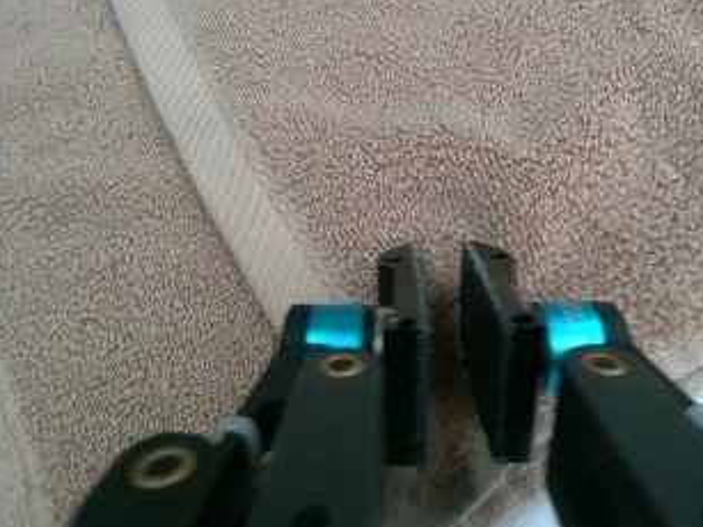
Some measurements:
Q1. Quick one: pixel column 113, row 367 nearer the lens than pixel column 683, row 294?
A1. nope

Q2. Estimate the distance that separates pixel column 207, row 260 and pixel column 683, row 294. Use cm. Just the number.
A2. 13.9

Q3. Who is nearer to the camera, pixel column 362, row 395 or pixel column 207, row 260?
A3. pixel column 362, row 395

